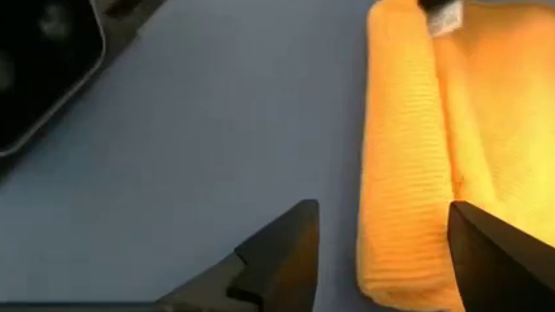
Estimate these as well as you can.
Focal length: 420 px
Compared with the orange towel @ <519, 126>, the jaws are further to the left in the image.
With respect to the fingertips, the small white tag @ <447, 17> shows up on the right side of the frame.
For the small white tag @ <447, 17> versus the orange towel @ <519, 126> in the camera frame, the vertical direction is up.
